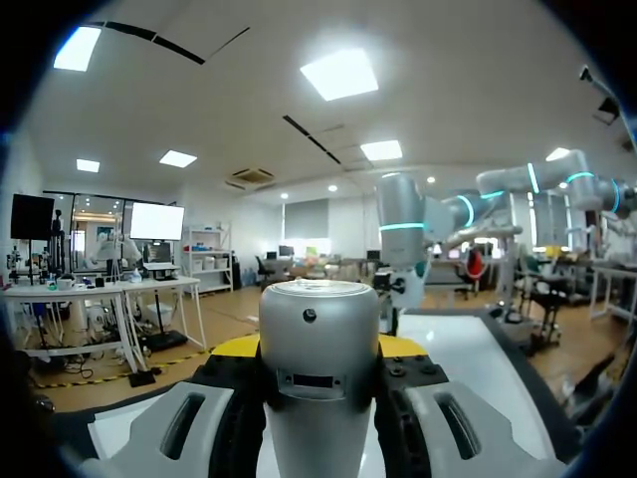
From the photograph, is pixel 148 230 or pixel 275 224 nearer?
pixel 148 230

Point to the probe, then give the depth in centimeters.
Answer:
(318, 330), 7.0 centimeters

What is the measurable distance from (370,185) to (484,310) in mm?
4429

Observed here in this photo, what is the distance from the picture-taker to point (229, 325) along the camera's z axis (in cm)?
250.9

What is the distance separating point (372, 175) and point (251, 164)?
2.446m

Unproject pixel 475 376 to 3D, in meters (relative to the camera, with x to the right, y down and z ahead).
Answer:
(0.298, 0.256, 0.273)

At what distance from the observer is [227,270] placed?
4.616m

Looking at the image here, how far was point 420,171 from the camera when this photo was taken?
3.724 m

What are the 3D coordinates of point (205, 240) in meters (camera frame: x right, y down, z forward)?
(-2.777, -0.144, 4.433)

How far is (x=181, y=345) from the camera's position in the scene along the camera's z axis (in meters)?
1.717

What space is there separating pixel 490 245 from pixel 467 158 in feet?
6.797

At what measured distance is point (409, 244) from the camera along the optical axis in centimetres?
39.7

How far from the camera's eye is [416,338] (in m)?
0.517

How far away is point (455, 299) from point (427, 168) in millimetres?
2572

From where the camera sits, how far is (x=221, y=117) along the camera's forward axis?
202.2 centimetres

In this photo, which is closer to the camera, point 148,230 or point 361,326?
point 361,326

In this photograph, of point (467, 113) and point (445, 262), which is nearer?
point (467, 113)

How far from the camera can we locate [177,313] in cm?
257.8
